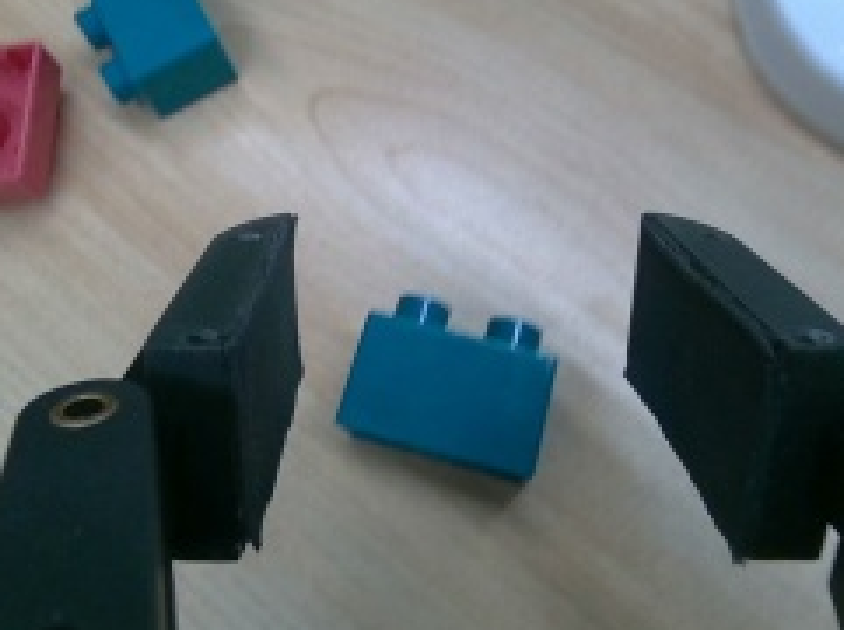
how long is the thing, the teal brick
3.3 centimetres.
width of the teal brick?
Just about 2.0 centimetres.
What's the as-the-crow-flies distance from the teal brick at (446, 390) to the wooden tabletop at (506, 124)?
It's about 5.7 centimetres.
